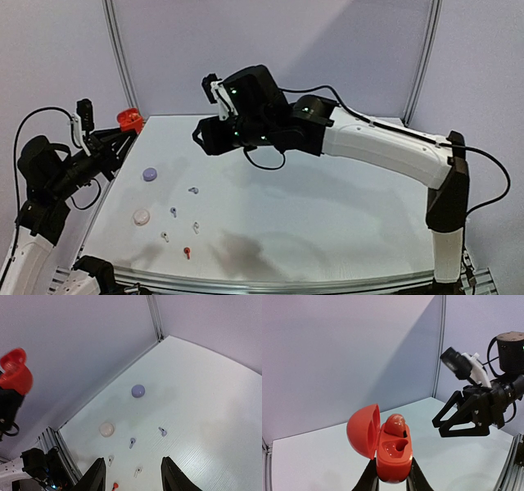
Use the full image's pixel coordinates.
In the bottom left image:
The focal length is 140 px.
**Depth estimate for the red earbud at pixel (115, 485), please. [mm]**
about 332 mm

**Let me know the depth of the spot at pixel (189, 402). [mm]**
about 422 mm

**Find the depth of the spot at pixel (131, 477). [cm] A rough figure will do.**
about 34 cm

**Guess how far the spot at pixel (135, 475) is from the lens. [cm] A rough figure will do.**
about 34 cm

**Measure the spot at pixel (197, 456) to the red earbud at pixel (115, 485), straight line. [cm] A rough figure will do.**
about 24 cm

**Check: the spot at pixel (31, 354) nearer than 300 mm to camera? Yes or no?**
no

